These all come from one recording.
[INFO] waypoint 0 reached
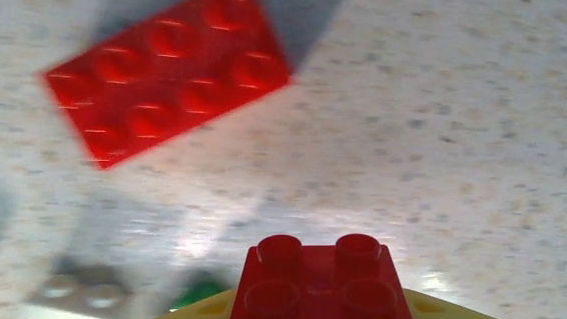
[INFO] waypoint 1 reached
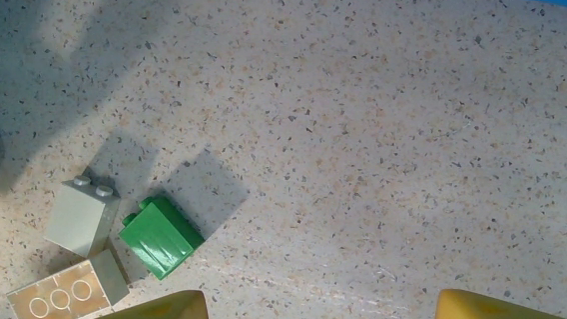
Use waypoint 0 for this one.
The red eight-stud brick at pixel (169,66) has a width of 30 millimeters.
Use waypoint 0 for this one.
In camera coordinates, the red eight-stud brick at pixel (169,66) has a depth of 103 millimeters.
